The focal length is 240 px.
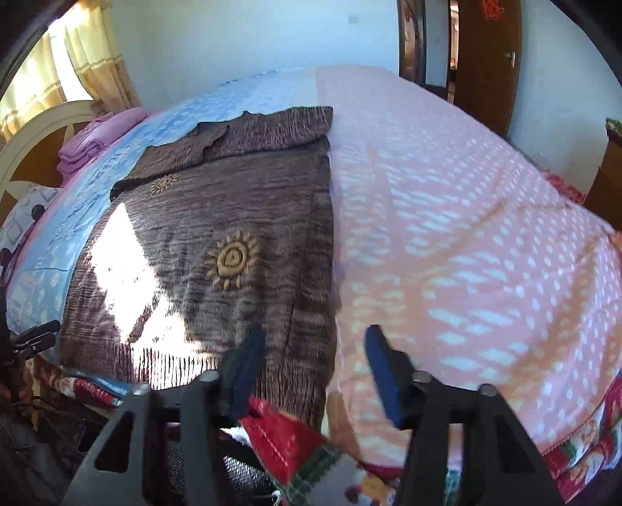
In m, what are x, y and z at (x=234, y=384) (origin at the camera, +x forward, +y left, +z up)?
(0.072, 0.027, -0.040)

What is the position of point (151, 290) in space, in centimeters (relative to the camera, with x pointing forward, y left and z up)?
(18.9, 15.3, -2.1)

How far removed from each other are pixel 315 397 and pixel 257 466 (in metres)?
0.06

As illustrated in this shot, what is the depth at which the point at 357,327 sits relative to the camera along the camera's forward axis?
5.72 inches

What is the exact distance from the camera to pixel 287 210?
0.21m

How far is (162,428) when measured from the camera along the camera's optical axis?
0.183ft

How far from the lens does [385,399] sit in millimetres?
75

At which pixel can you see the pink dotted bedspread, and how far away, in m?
[466, 241], 0.158 m

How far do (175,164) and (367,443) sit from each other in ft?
1.34

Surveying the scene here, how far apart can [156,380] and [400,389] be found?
7.36 inches

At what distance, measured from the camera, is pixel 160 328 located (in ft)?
0.56

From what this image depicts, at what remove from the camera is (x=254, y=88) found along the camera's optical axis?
66.1 cm

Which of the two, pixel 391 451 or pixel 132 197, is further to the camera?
pixel 132 197

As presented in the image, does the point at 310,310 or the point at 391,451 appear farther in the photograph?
the point at 310,310

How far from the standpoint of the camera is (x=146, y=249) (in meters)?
0.21

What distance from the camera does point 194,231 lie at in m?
0.22

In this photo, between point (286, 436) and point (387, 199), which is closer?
point (286, 436)

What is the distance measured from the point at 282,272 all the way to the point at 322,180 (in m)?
0.11
